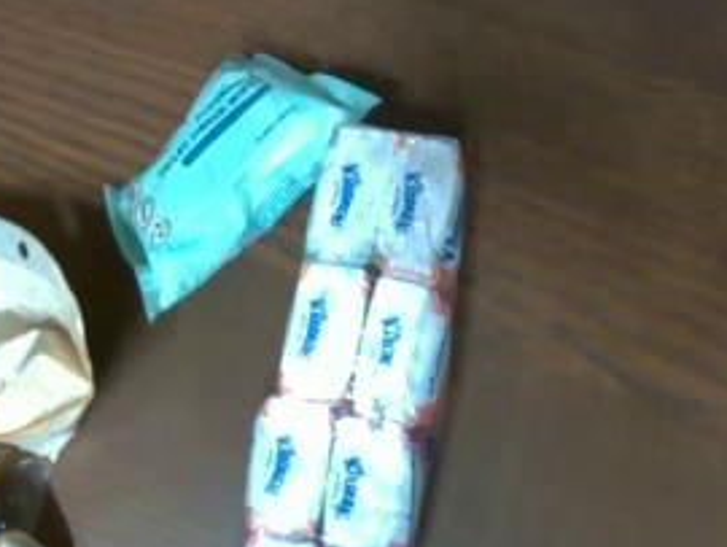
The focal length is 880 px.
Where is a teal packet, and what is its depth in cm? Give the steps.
Position in the image: (238, 165)
Endpoints: (134, 265), (316, 74)
Size in the image = √((316 - 134)² + (265 - 74)²) = 264 px
Actual size ≈ 11.4 cm
Depth = focal length × actual size / size in the image = 880 × 11.4 / 264 = 38.0 cm
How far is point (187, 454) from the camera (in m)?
0.41
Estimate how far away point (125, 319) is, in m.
0.41
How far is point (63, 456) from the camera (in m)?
0.41
